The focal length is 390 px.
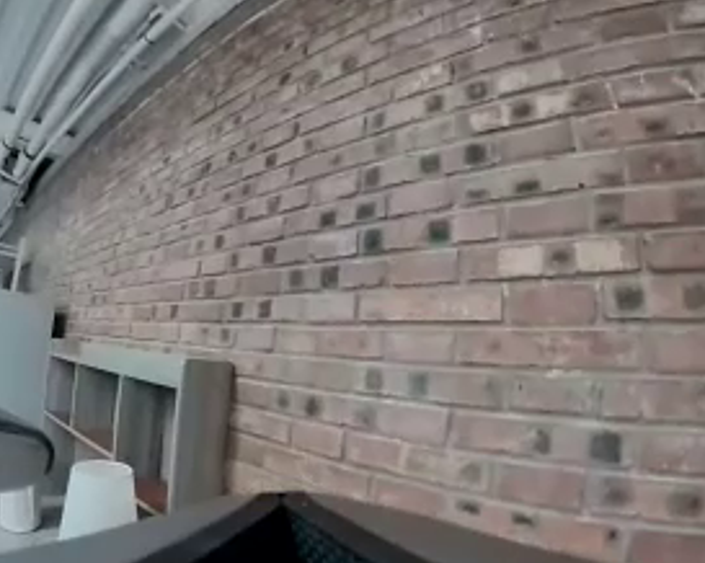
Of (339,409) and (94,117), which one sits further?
(94,117)

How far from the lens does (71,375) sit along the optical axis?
3.627 feet

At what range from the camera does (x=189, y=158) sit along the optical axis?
1.108m

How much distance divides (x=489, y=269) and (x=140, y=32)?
153.5 cm

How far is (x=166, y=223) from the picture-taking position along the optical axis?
3.606 ft

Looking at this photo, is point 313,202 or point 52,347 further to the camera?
point 52,347

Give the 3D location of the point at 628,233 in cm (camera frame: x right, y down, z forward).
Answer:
(35.3, -6.3, 46.4)

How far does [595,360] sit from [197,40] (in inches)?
62.93

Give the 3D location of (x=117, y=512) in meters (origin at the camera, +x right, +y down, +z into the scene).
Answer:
(-0.393, 0.400, 0.530)

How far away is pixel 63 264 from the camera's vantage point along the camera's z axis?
1.688 meters

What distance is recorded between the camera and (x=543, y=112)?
557 millimetres

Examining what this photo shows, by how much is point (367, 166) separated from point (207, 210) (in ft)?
1.597

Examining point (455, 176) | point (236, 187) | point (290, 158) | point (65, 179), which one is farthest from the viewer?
point (65, 179)

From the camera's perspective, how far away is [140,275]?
112.9 cm

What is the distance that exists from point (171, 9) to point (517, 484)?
1.633m

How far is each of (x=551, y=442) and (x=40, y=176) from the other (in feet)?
12.341

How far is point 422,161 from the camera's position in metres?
0.655

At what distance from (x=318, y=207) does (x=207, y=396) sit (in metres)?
0.436

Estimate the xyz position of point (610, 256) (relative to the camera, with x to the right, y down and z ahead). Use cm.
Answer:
(33.0, -3.4, 47.2)

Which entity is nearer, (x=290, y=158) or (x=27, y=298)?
(x=290, y=158)

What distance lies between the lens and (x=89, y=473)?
0.532 m

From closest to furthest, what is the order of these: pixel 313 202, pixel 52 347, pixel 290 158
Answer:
pixel 313 202, pixel 290 158, pixel 52 347

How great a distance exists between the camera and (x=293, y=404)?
2.264 feet
